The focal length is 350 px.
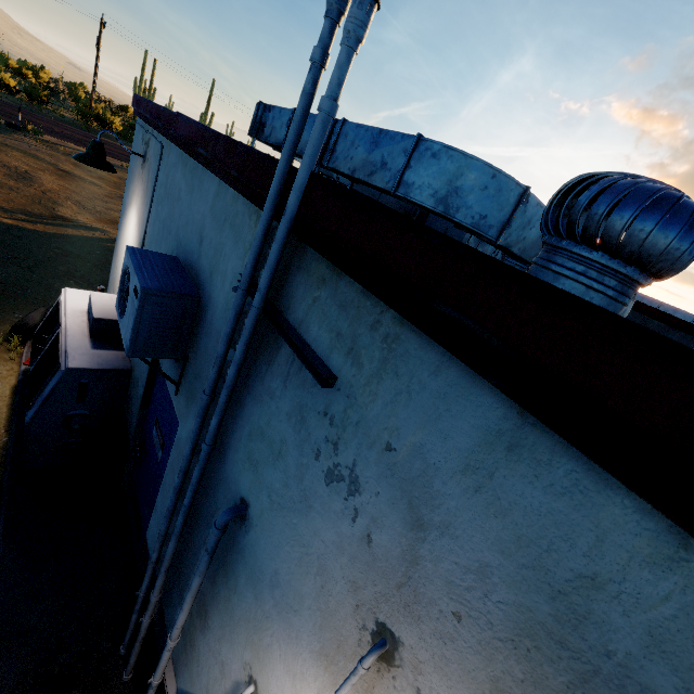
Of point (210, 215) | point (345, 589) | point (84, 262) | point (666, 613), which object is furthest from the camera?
point (84, 262)

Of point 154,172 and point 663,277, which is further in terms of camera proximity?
point 154,172

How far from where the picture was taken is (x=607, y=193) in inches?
53.2

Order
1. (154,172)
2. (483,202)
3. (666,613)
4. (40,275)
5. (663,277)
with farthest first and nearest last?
(40,275)
(154,172)
(483,202)
(663,277)
(666,613)

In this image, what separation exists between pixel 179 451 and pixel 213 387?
1.03m

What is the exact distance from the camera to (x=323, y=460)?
54.9 inches

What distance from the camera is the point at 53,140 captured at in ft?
66.7

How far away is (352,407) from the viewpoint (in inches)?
50.8

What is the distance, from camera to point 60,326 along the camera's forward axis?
442cm

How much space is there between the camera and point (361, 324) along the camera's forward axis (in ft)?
4.22

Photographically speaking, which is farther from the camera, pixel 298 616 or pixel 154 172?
pixel 154 172

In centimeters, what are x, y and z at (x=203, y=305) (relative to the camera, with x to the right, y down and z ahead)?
(-105, -31, 254)

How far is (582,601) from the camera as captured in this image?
729 millimetres

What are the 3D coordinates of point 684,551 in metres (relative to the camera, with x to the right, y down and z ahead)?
(0.61, 0.37, 0.62)

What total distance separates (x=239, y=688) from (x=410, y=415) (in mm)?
1821

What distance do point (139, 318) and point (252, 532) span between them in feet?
5.06

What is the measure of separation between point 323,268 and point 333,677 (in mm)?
1557

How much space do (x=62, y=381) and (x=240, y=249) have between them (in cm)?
306

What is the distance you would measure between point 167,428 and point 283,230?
252cm

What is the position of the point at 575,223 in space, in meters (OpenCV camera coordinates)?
(0.93, -0.50, 1.42)

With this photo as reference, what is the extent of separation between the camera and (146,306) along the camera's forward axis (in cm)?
229

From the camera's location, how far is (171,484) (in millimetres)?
2787

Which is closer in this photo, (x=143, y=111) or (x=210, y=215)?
(x=210, y=215)
